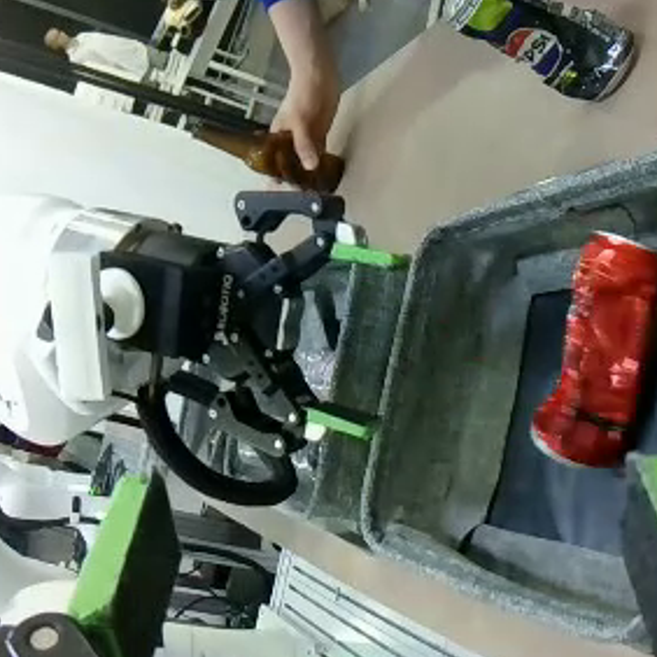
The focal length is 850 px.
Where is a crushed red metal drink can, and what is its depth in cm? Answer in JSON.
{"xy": [585, 420], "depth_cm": 44.1}
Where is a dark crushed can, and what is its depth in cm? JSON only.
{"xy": [578, 52], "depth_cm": 54.8}
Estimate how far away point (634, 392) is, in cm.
43.4
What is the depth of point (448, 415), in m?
0.581
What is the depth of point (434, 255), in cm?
57.4
